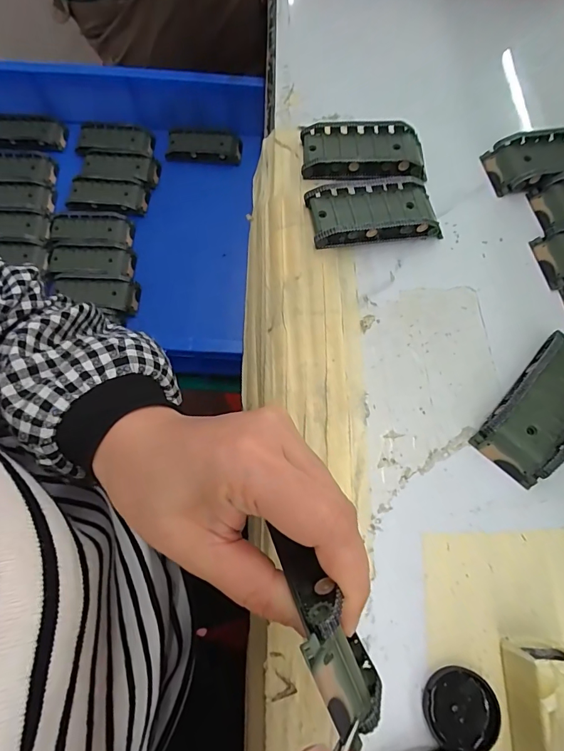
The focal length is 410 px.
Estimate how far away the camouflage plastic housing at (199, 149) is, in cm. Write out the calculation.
Edge pixels: (167, 144), (241, 149)
Real span ≈ 9.8 cm
Span in the image = √((241 − 167)² + (149 − 144)²) = 74 px
Distance = focal length × real span ÷ span in the image = 410 × 9.8 ÷ 74 = 54.3 cm
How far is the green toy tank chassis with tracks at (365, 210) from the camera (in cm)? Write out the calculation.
Edge pixels: (310, 217), (431, 206)
Real span ≈ 8.8 cm
Span in the image = √((431 − 310)² + (217 − 206)²) = 121 px
Distance = focal length × real span ÷ span in the image = 410 × 8.8 ÷ 121 = 29.8 cm
